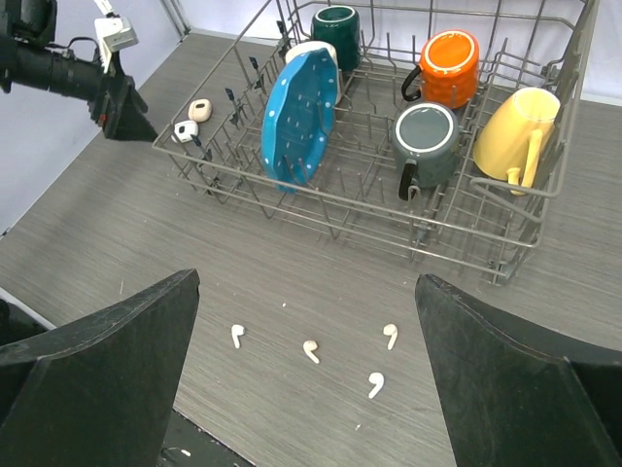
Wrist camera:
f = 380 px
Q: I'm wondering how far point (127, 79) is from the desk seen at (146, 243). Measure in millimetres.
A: 263
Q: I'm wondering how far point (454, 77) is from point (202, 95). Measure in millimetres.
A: 517
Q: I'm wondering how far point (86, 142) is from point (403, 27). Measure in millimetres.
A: 716
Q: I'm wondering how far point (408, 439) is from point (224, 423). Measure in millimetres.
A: 228
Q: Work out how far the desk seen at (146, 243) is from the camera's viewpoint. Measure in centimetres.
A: 64.9
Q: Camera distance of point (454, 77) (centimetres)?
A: 54.9
